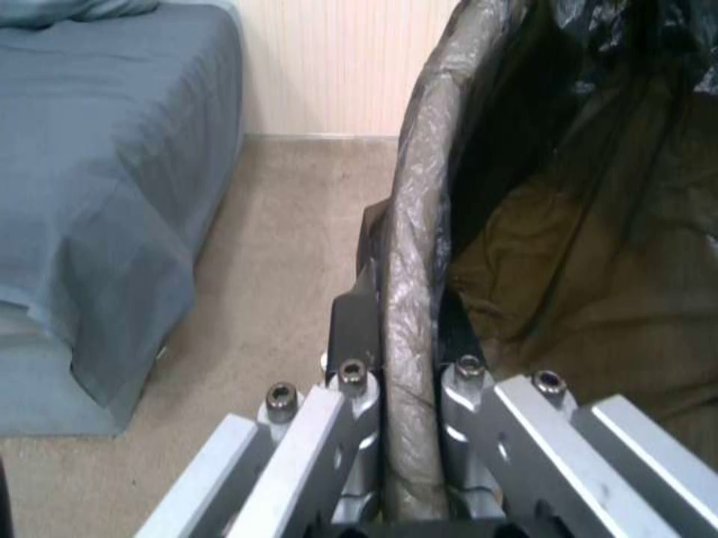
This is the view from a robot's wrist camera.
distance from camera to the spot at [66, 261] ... 0.33 m
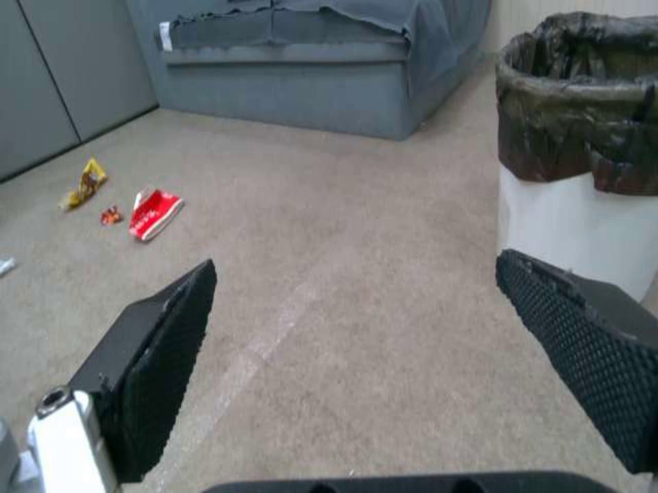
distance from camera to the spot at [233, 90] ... 1.36 m
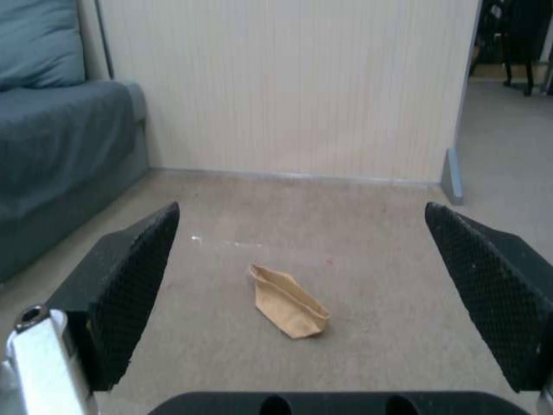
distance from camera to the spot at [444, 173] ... 1.00 m
